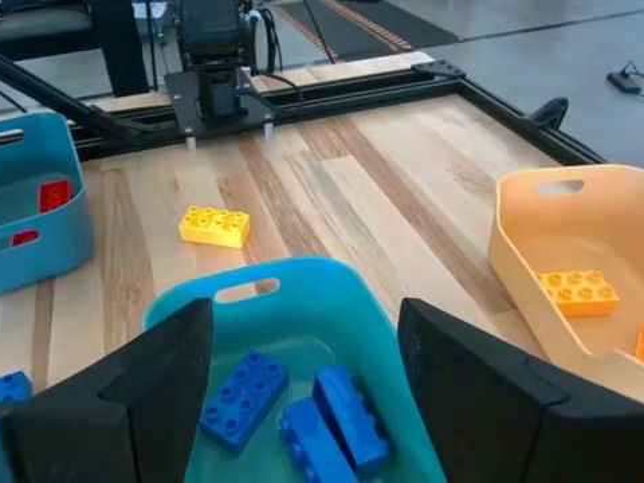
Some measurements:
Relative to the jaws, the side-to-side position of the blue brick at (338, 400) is 3.5 centimetres right.
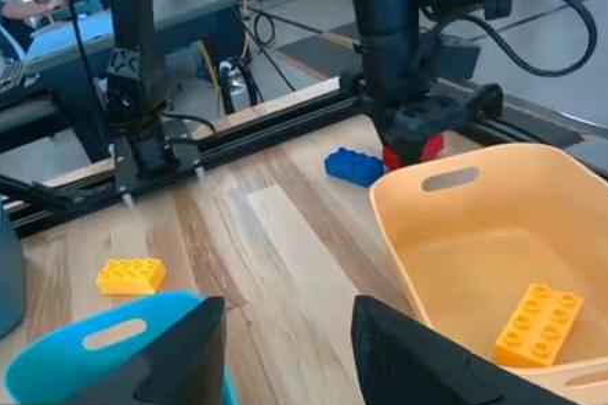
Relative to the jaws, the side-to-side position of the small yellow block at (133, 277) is 12.7 centimetres left.
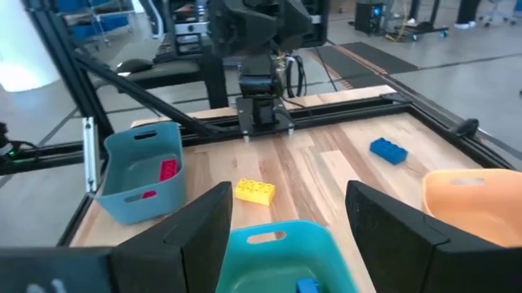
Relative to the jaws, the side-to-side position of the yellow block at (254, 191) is 2.8 centimetres left.
